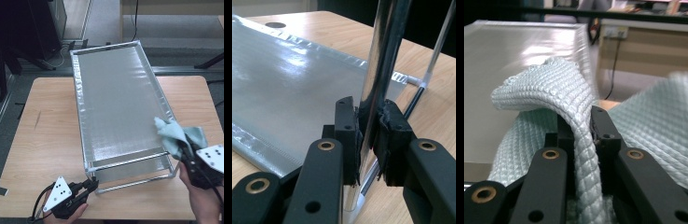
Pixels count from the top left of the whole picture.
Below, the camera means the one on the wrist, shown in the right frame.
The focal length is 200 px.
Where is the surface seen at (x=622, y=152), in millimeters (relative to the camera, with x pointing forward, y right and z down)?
(73, 16, 14)

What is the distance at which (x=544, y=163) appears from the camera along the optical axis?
67mm

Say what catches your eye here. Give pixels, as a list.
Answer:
- pale green waffle-weave cloth (554, 93)

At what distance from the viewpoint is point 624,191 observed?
0.226ft

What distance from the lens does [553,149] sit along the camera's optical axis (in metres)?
0.074

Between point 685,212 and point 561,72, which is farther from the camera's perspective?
point 561,72

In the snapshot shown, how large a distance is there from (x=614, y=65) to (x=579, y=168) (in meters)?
1.619

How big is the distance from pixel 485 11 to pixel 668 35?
4.250ft

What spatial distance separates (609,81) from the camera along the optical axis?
5.606 ft

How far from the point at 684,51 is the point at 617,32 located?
492mm

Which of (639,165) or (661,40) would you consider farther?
(661,40)

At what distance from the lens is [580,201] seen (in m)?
0.069

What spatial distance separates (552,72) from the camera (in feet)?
0.392

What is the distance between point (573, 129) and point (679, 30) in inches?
63.29

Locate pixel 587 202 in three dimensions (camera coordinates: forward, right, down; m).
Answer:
(0.068, 0.004, 0.031)

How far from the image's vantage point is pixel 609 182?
79 millimetres

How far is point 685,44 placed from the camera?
1.450 meters

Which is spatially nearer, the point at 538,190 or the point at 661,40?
the point at 538,190
